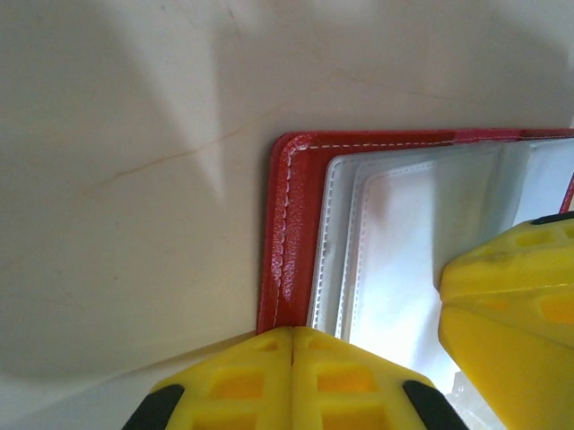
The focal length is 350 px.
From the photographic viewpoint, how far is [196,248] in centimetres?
7.2

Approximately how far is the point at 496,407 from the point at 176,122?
0.304 ft

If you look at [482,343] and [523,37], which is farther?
[523,37]

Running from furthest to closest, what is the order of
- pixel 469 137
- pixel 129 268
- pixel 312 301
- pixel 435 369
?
pixel 435 369, pixel 469 137, pixel 312 301, pixel 129 268

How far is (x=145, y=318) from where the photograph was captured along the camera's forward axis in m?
0.071

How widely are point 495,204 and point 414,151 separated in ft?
0.190

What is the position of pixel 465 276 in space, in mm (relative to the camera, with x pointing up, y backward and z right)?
(-20, -112, 57)

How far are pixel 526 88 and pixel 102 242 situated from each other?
14.0 centimetres

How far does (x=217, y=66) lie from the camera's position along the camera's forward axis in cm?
6.2

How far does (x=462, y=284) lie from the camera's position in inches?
4.44

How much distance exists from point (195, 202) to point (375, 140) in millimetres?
45

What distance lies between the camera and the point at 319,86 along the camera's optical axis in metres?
0.076

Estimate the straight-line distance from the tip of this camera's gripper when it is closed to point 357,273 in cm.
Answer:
2.6

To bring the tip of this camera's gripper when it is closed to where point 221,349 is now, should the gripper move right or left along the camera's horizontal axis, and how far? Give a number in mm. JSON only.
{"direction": "left", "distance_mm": 18}

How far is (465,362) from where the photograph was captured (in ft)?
0.287

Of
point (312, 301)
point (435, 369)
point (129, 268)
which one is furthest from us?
point (435, 369)

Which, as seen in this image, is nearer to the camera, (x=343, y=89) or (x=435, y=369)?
(x=343, y=89)

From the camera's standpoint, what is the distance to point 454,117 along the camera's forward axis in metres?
0.105

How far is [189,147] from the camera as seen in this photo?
0.065 metres

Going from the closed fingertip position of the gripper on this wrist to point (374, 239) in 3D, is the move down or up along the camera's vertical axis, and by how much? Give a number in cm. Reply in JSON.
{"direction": "up", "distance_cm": 2.8}

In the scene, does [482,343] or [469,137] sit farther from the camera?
[469,137]

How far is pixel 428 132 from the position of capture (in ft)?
0.319

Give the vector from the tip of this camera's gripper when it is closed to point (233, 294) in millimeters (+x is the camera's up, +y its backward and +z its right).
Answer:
(16, 12, -14)

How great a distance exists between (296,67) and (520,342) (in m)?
0.073

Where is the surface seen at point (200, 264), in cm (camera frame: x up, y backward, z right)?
(-1.1, -7.4, -1.8)

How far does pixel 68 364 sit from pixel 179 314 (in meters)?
0.022

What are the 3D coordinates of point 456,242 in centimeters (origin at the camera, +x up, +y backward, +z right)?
(-1.0, -12.3, 5.9)
